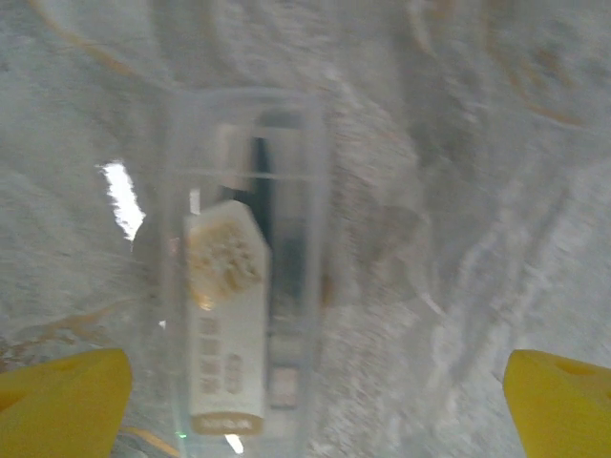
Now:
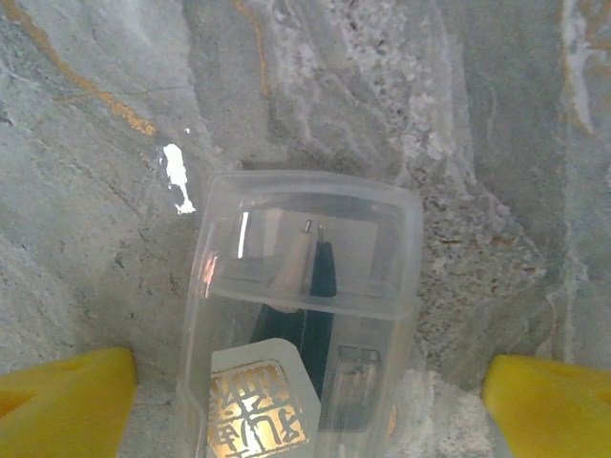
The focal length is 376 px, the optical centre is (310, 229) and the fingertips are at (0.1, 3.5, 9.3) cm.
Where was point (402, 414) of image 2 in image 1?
[334, 281]
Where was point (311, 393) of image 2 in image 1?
[263, 241]
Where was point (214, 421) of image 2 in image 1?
[191, 273]
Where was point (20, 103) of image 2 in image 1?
[19, 56]
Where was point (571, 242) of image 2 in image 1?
[432, 134]
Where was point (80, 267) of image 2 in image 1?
[73, 186]
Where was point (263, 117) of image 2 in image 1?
[208, 58]
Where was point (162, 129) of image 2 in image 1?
[134, 70]
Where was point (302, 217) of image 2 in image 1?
[242, 122]
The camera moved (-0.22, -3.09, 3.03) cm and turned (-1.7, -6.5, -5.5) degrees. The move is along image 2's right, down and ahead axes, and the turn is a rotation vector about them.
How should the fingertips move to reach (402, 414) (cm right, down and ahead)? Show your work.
In image 1: (334, 281)
Lens distortion: small
Corrected for the turn = (334, 281) rotated by (1.7, 6.5, 5.5) degrees = (372, 274)
Disparity in y = 274 − 414 = -140 px
Pixels from centre = 274 − 229 = 45 px
Depth = (focal length × move down − pixels from centre × move ahead) ÷ disparity = (376 × (-3.09) − 45 × 3.03) ÷ (-140) = (-1161.84 − 136.35) ÷ (-140) = -1298.19 ÷ (-140) = 9.3 cm
Right of the camera = (x − centre x) × depth ÷ focal length = (402 − 310) × 9.3 ÷ 376 = 2.3 cm
Down from the camera = (y − centre y) × depth ÷ focal length = (414 − 229) × 9.3 ÷ 376 = 4.6 cm
From the fingertips = (right, down, depth) − fingertips = (2.3, 4.6, 9.3) − (0.1, 3.5, 9.3) = (2.2, 1.1, 0.0) cm
If I closed now, would that point be between the fingertips? maybe
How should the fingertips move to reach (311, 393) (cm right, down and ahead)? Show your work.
In image 1: (263, 241)
Lens distortion: small
Corrected for the turn = (263, 241) rotated by (1.7, 6.5, 5.5) degrees = (305, 227)
Disparity in y = 227 − 393 = -166 px
Pixels from centre = 227 − 229 = -2 px
Depth = (focal length × move down − pixels from centre × move ahead) ÷ disparity = (376 × (-3.09) − (-2) × 3.03) ÷ (-166) = (-1161.84 − (-6.06)) ÷ (-166) = -1155.78 ÷ (-166) = 7.0 cm
Right of the camera = (x − centre x) × depth ÷ focal length = (311 − 310) × 7.0 ÷ 376 = 0.0 cm
Down from the camera = (y − centre y) × depth ÷ focal length = (393 − 229) × 7.0 ÷ 376 = 3.1 cm
From the fingertips = (right, down, depth) − fingertips = (0.0, 3.1, 7.0) − (0.1, 3.5, 9.3) = (-0.1, -0.4, -2.3) cm
If I closed now, would that point be between the fingertips? maybe
